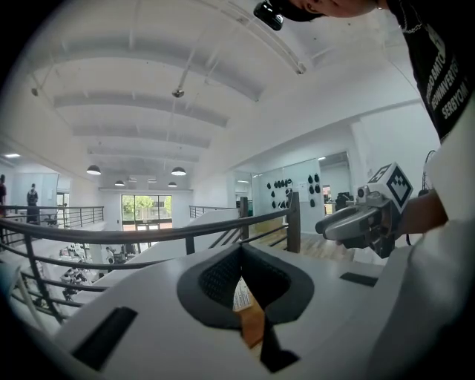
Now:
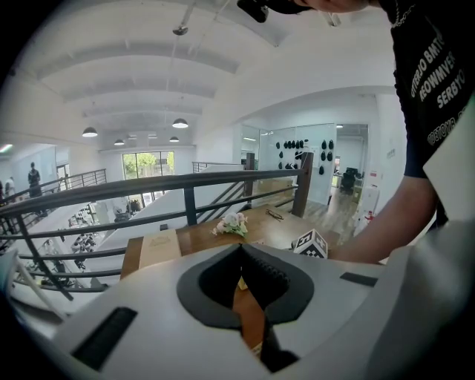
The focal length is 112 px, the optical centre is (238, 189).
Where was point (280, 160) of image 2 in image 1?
[272, 199]
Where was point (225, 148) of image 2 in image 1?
[220, 193]
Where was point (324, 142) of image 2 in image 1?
[310, 176]
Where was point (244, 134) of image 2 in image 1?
[237, 178]
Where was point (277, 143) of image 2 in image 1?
[268, 184]
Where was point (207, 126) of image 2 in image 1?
[203, 173]
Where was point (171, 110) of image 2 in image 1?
[170, 158]
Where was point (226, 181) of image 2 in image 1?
[223, 229]
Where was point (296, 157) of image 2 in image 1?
[287, 195]
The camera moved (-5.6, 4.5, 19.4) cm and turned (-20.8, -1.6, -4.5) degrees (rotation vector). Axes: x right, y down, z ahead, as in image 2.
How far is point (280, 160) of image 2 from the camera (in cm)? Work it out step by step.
Same point in image 1: (272, 199)
Lens distortion: small
Corrected for the turn = (272, 199) rotated by (20.8, 1.6, 4.5) degrees = (277, 160)
Shift in x = 277 - 280 = -3 px, too small to triangulate
Estimated depth ≈ 411.5 cm
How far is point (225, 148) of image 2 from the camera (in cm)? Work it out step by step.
Same point in image 1: (220, 193)
Lens distortion: small
Corrected for the turn = (220, 193) rotated by (20.8, 1.6, 4.5) degrees = (224, 150)
Shift in y = 150 - 148 = 2 px, too small to triangulate
Estimated depth ≈ 379.8 cm
